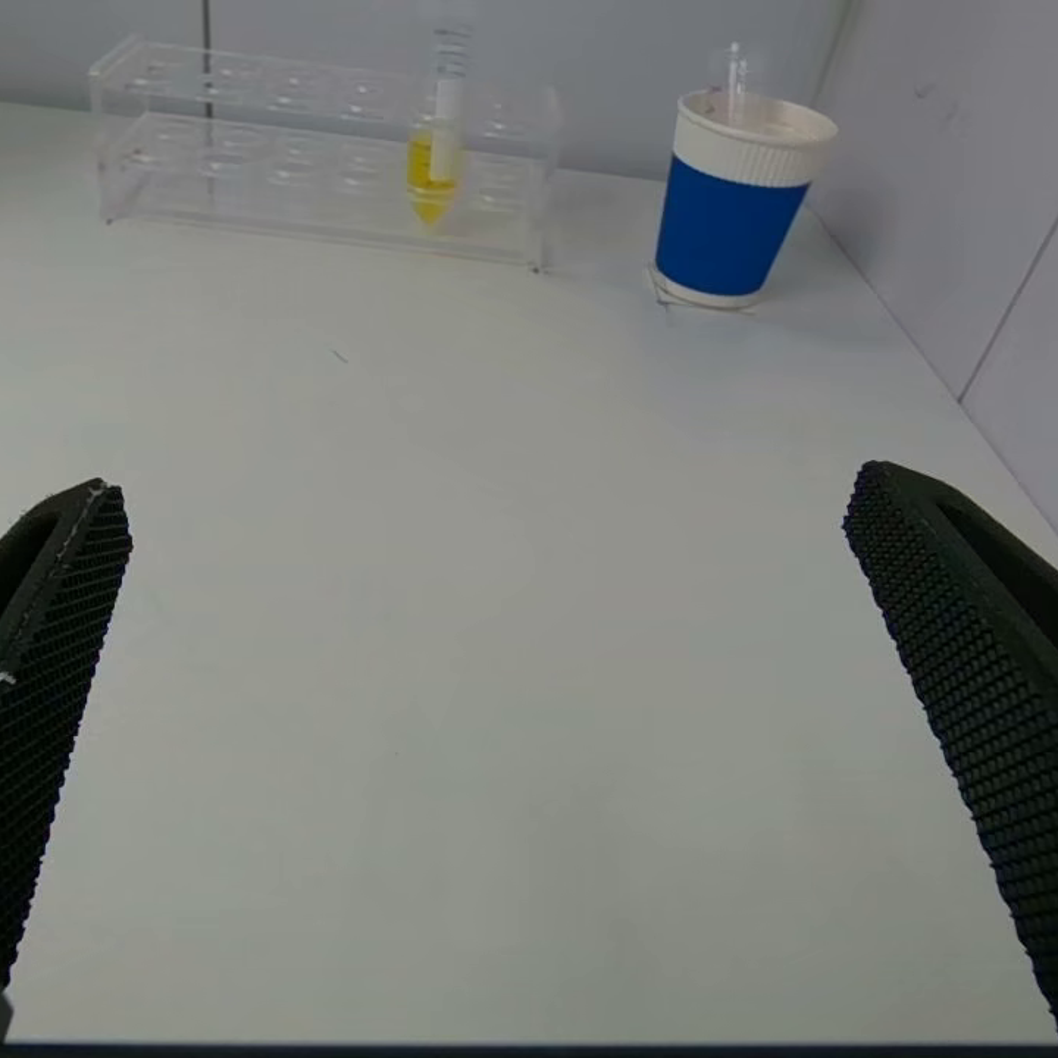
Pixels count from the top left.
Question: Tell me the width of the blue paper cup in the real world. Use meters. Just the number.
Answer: 0.06

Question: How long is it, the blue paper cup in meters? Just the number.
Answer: 0.11

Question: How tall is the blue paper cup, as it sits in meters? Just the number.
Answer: 0.09

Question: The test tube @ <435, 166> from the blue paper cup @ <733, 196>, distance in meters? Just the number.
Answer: 0.15

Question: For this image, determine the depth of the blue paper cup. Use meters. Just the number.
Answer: 0.46

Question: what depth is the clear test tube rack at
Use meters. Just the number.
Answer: 0.61

